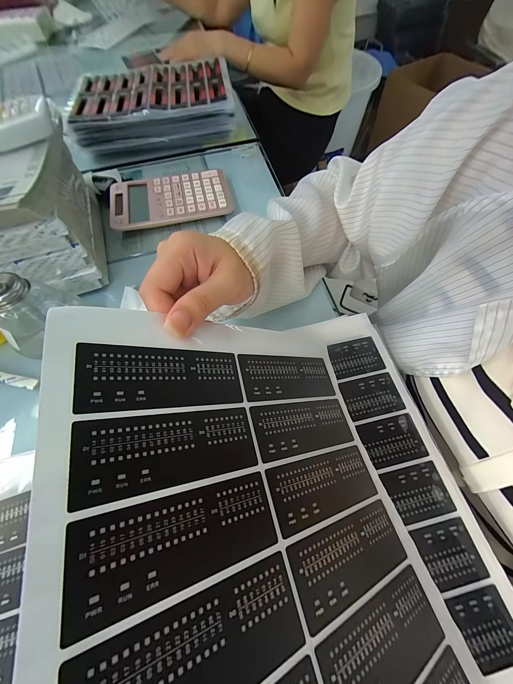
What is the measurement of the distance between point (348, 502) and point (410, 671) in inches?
3.07

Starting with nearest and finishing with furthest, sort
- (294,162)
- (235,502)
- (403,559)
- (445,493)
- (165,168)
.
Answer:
(235,502), (403,559), (445,493), (165,168), (294,162)

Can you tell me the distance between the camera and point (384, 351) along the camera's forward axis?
0.262 meters

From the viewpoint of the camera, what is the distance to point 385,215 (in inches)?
9.89

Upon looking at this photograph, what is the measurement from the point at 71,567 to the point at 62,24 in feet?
5.204

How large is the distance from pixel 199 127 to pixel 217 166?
6.2 centimetres

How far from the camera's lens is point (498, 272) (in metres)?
0.192

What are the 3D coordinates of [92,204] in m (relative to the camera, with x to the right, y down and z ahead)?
(-0.242, -0.202, 0.395)

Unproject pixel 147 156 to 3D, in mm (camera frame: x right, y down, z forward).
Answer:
(-196, -334, 483)

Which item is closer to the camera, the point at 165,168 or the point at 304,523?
the point at 304,523

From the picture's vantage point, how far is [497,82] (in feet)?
0.577

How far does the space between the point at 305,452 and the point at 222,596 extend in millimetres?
91

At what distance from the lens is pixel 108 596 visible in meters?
0.100

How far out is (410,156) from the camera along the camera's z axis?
8.53 inches

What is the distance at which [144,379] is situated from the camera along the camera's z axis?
0.147 meters

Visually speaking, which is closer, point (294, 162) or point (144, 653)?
point (144, 653)

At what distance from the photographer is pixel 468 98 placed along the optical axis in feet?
0.622

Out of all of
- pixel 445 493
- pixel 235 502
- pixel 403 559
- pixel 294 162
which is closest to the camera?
pixel 235 502

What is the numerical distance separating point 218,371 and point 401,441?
0.166 m

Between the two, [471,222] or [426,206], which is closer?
[471,222]

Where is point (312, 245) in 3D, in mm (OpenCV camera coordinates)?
(60, -104, 290)

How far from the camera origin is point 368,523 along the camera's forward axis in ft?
0.592

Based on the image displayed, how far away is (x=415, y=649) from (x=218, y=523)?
134 millimetres
